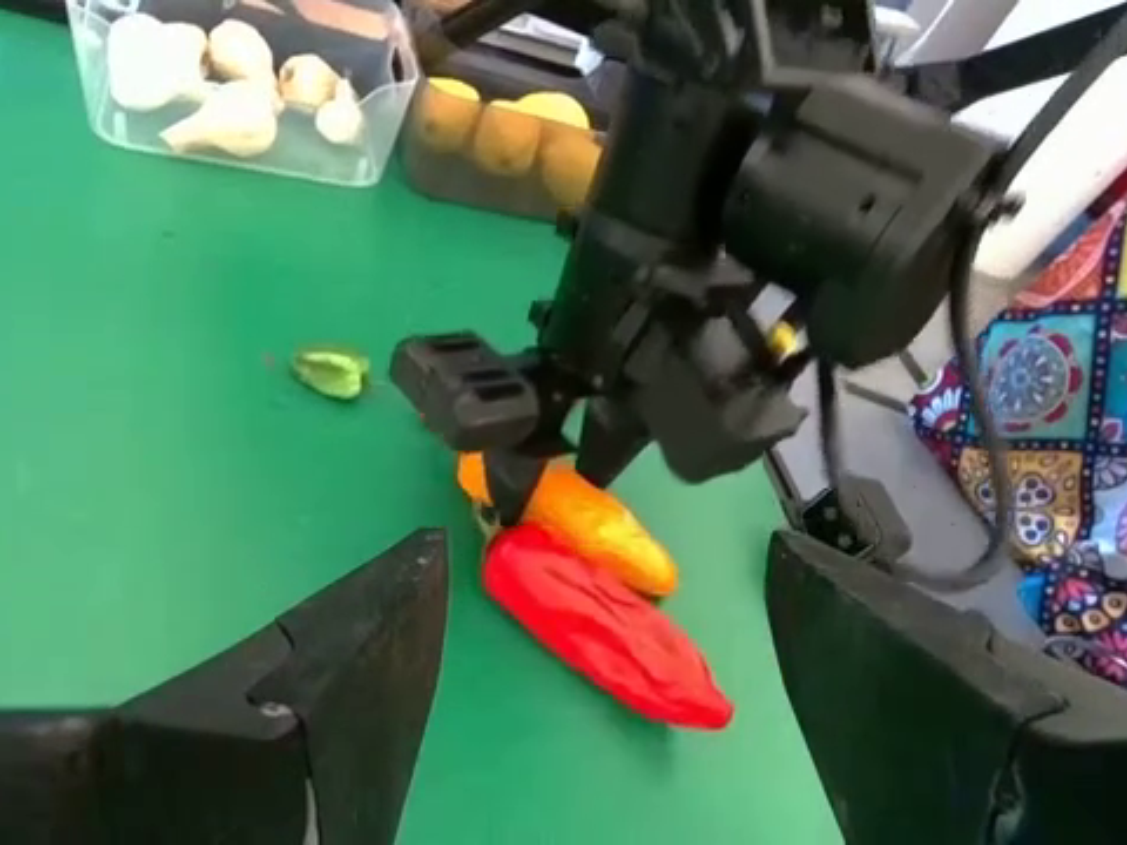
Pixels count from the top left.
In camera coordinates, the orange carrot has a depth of 0.355 m.
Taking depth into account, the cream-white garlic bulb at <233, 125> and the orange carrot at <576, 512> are 0.329 m apart.
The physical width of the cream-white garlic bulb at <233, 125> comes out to 0.052 m.
